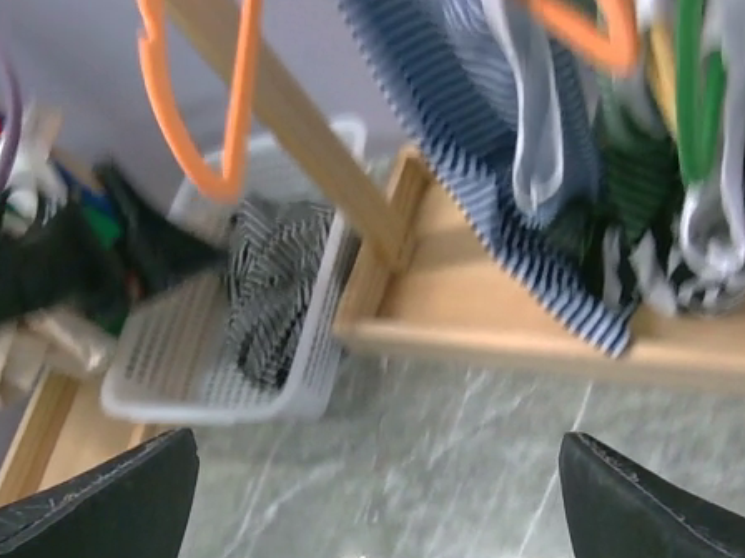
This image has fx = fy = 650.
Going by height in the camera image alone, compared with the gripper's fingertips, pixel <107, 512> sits lower.
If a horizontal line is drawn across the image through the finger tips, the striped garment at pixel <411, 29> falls above it.
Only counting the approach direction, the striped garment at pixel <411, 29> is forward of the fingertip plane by 15 in.
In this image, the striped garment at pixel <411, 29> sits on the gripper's right.
